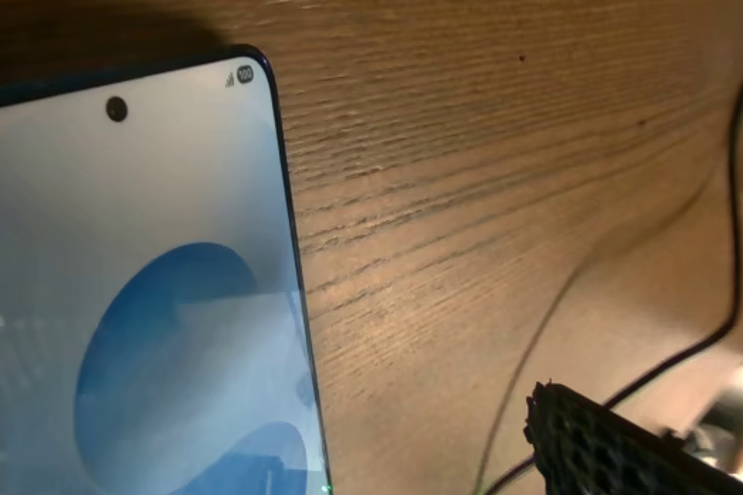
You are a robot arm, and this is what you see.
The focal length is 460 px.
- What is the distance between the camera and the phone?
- Approximately 6.8 cm.
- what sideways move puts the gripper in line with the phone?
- Left: 4.7 cm.
